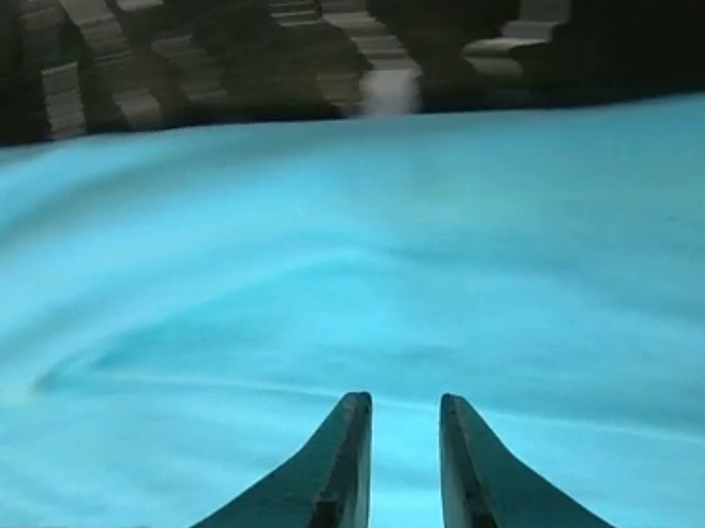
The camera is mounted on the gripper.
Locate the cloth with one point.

x=646, y=237

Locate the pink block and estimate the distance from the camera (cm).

I can't find the pink block in this picture.

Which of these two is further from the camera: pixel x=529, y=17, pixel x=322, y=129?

When pixel x=529, y=17 and pixel x=322, y=129 are compared by camera distance, the farther is pixel x=322, y=129.

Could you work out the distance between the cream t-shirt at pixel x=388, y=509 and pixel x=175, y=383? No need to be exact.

This image doesn't seem to have a cream t-shirt in it.

